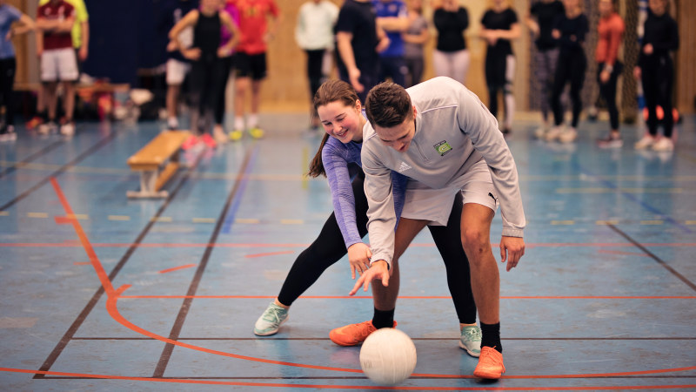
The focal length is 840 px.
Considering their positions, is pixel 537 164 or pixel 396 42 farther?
pixel 396 42

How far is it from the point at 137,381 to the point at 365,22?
600cm

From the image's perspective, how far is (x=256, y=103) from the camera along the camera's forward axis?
468 inches

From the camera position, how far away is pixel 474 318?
12.6 feet

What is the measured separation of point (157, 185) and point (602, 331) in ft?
16.0

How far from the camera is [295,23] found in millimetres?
16125

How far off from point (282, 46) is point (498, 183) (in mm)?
13258

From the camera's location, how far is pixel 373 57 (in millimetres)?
8953

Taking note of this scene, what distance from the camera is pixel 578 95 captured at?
11102 mm

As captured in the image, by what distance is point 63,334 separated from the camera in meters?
3.95

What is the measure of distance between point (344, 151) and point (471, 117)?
2.16ft

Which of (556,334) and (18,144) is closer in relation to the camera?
(556,334)

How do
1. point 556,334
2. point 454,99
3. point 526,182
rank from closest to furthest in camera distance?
point 454,99 → point 556,334 → point 526,182

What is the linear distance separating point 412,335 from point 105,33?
43.4ft

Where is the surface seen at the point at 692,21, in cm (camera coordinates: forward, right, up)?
(1481, 611, 309)

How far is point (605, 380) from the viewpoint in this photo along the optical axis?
341 centimetres

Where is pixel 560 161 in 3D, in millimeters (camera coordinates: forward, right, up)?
(9609, 2446, 395)

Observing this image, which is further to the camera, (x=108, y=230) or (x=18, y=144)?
(x=18, y=144)

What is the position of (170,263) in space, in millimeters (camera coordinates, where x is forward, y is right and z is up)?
(5285, -1120, -426)

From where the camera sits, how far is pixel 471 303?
3844 mm

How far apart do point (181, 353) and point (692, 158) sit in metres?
7.68

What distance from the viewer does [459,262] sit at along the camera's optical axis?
376 cm

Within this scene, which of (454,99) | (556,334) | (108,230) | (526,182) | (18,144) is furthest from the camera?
(18,144)
